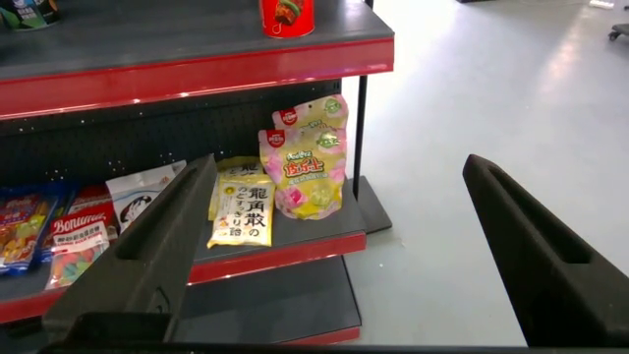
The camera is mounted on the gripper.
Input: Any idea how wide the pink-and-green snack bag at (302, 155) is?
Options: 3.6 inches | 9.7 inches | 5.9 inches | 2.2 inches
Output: 5.9 inches
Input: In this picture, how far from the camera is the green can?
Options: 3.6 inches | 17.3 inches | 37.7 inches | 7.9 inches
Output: 17.3 inches
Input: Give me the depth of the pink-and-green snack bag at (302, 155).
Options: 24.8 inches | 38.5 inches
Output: 24.8 inches
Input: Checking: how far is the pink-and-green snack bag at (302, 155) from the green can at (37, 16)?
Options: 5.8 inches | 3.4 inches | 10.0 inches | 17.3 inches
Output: 17.3 inches
